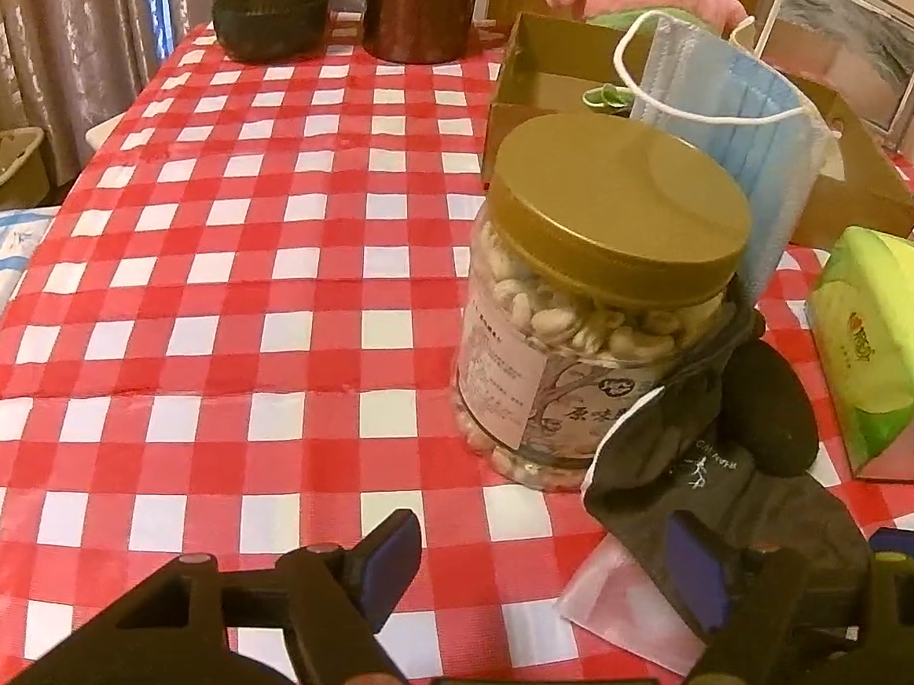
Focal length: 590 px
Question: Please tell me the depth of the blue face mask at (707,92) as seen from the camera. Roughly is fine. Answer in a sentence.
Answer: The image puts the blue face mask at (707,92) at a depth of 20 cm.

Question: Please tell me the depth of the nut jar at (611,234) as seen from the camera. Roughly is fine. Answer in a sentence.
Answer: The image puts the nut jar at (611,234) at a depth of 17 cm.

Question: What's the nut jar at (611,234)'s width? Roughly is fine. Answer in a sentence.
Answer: The width of the nut jar at (611,234) is 9 cm.

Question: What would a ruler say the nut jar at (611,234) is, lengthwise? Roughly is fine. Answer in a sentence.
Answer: From one end to the other, the nut jar at (611,234) is roughly 16 cm.

